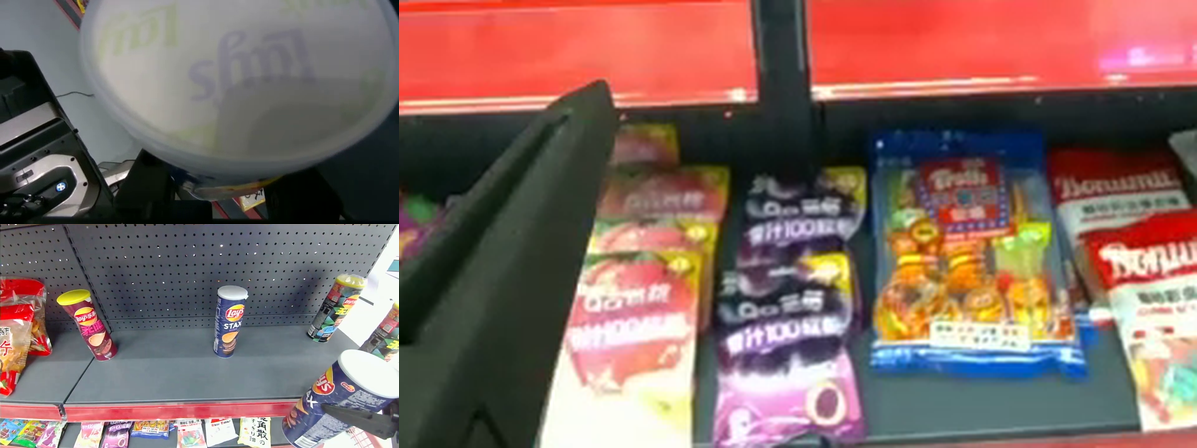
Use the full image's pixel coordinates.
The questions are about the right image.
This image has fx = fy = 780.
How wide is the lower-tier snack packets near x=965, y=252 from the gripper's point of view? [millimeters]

~155mm

